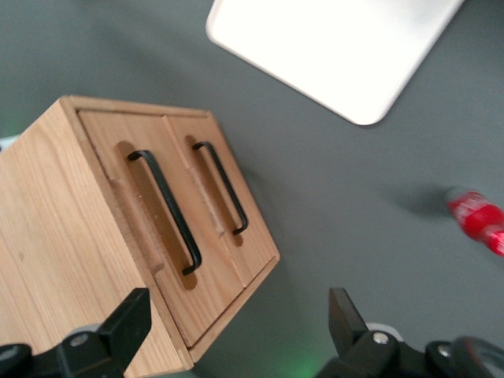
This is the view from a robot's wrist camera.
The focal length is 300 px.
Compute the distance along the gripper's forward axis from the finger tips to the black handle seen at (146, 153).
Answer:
~9 inches.
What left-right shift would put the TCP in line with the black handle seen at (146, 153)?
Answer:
Left by 5 inches.
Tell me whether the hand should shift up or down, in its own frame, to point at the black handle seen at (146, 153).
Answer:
Up.
